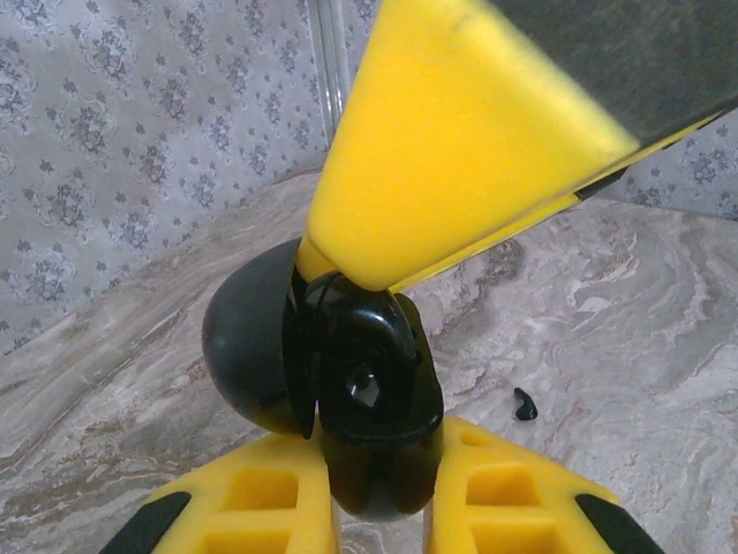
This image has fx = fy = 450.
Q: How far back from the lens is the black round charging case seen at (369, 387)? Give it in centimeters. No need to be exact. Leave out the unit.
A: 7
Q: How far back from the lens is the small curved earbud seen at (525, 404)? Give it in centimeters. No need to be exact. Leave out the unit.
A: 35
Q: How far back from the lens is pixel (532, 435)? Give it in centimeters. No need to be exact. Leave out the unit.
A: 34
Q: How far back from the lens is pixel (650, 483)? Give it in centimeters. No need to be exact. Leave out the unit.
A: 31
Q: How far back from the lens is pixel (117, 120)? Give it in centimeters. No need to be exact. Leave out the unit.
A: 52
